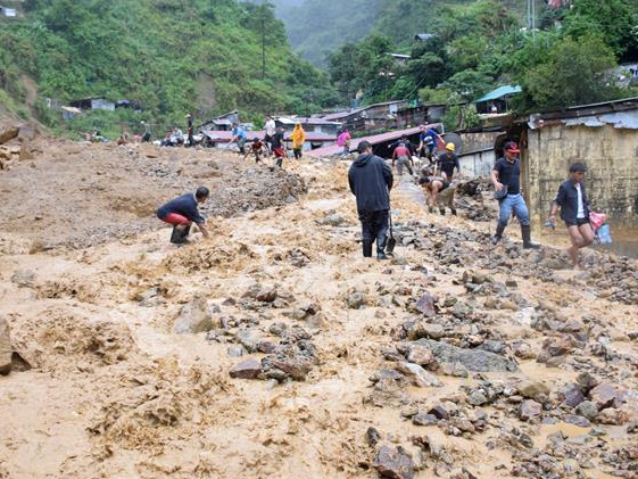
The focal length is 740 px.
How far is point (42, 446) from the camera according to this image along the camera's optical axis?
4411 millimetres

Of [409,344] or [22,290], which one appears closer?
[409,344]

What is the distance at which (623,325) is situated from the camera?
6.70 metres

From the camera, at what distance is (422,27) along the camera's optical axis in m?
68.4

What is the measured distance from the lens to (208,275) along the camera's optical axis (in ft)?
27.3

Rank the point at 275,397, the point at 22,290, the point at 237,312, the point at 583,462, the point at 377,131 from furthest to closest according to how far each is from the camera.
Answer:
the point at 377,131, the point at 22,290, the point at 237,312, the point at 275,397, the point at 583,462

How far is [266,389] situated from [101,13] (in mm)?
59287

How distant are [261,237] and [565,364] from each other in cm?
563

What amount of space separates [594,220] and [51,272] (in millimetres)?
6702

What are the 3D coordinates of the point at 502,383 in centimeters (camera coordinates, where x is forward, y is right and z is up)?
(500, 126, -99)

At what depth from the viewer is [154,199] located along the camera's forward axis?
548 inches

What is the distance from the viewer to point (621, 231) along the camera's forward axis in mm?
14613

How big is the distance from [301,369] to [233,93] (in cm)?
5403

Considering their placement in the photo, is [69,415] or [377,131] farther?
[377,131]

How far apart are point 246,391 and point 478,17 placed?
2142 inches

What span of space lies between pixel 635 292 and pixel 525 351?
2.80 metres

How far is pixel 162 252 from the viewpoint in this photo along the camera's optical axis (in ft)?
32.3

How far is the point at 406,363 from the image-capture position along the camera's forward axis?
525 cm

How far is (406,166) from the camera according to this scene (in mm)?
19057

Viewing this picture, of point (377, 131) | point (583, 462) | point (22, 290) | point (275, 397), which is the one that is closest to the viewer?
point (583, 462)

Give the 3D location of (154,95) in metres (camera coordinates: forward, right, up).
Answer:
(54.71, -11.98, 10.54)

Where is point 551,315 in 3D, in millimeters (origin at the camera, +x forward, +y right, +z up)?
(6547, 2097, -689)
